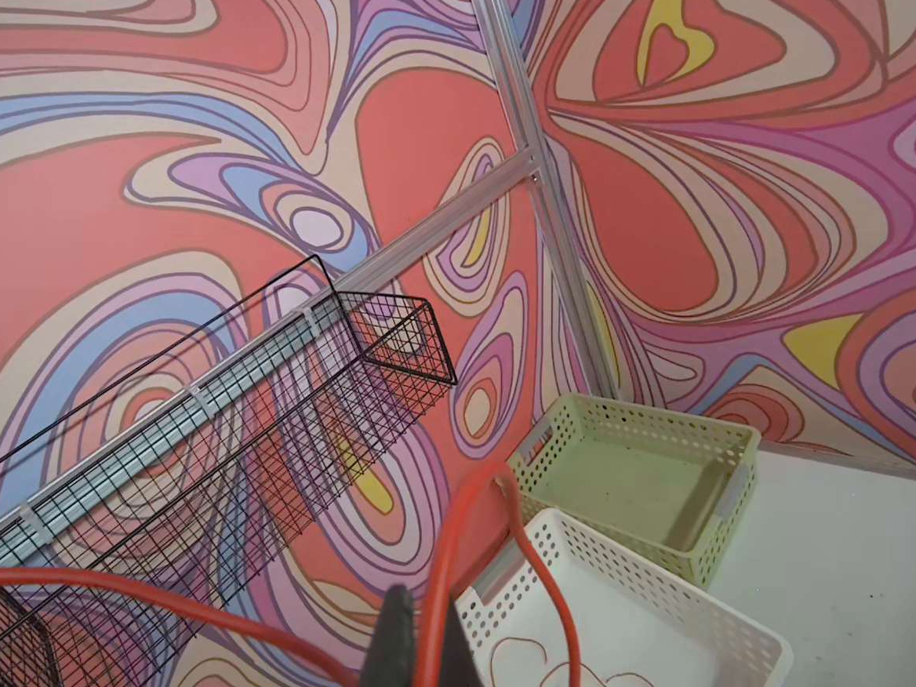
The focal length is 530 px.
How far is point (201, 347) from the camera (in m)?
0.538
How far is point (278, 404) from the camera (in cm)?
59.0
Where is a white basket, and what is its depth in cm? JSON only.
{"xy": [657, 634], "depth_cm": 59.0}
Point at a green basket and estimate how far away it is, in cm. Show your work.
Location: (647, 471)
Edges: (530, 434), (740, 512)
Size in pixels = sqrt((740 - 530)^2 + (512 - 434)^2) = 224 px
Actual size ≈ 30.8 cm
Depth = focal length * actual size / size in pixels = 530 * 30.8 / 224 = 72.9 cm
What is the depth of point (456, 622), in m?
0.084
